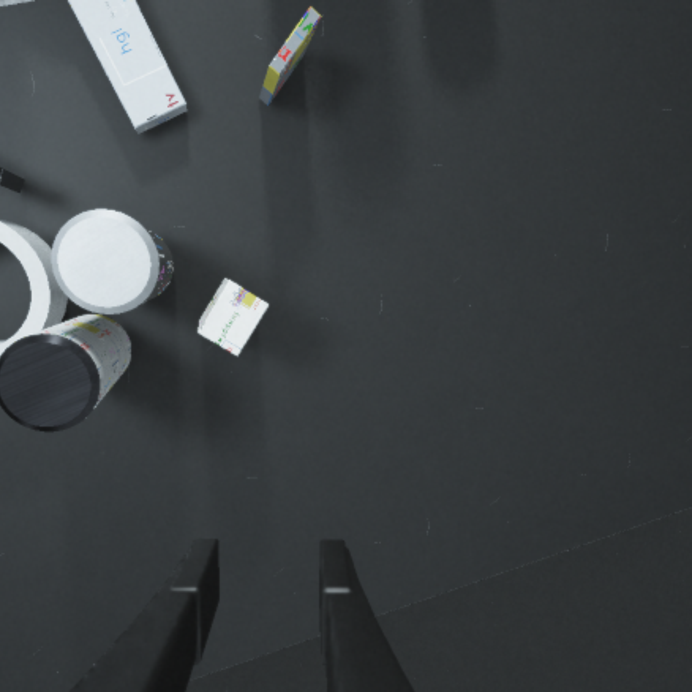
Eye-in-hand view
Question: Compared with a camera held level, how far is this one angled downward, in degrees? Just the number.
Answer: 74

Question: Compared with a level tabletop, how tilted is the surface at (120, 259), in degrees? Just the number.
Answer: 0

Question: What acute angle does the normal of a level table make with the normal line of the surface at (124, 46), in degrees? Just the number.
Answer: 0

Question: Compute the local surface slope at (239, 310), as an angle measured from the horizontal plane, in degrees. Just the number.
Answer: 0

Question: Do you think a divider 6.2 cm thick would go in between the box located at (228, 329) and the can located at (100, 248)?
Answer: No.

